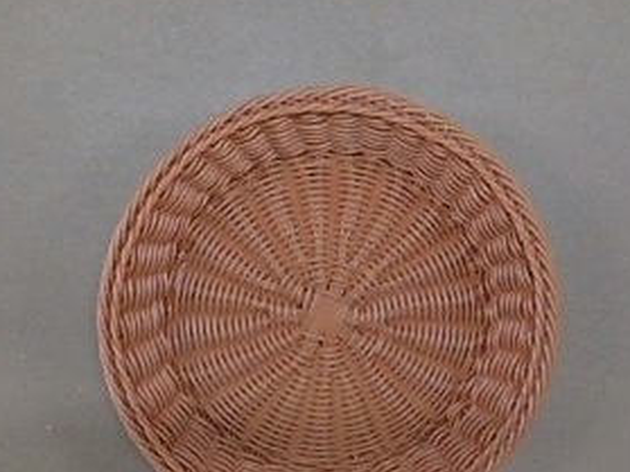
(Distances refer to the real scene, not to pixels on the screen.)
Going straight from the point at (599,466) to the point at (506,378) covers 116 millimeters.
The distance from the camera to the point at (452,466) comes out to 575 millimeters.
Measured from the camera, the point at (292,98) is 549 millimeters away.
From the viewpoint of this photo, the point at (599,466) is 619 millimeters away.
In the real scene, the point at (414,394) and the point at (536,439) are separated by 99 millimeters, point to point.
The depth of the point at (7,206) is 601 millimeters.
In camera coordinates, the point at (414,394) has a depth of 598 millimeters.
